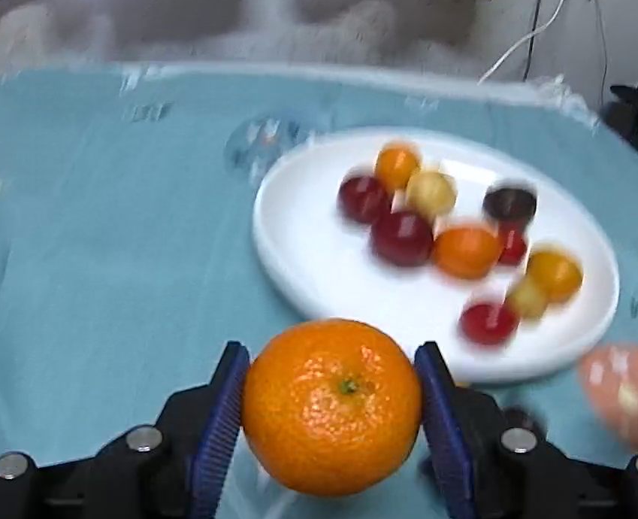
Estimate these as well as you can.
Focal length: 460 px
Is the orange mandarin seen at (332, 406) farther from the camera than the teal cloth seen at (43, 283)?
no
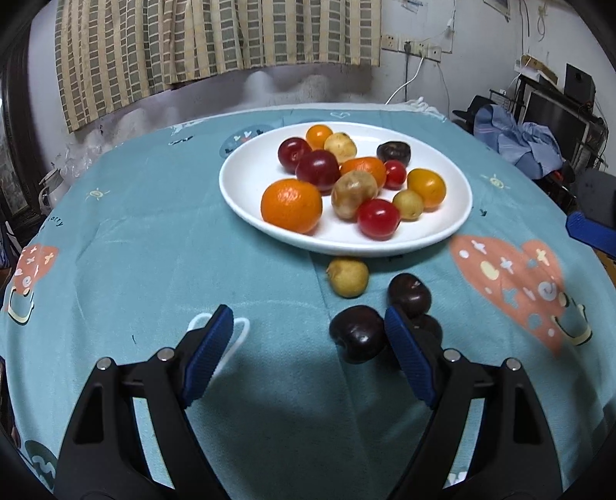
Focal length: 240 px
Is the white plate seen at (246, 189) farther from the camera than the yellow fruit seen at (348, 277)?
yes
